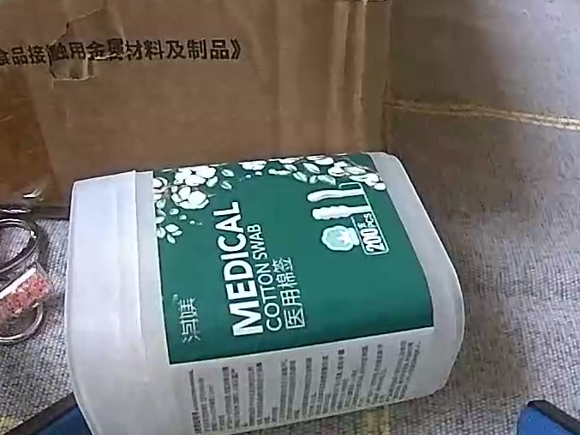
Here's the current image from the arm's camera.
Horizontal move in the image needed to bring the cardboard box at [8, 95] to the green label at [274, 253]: right.
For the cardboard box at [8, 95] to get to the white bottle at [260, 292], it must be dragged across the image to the right.
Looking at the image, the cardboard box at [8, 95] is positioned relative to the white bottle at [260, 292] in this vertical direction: up.
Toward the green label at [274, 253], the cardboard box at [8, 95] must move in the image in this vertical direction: down.
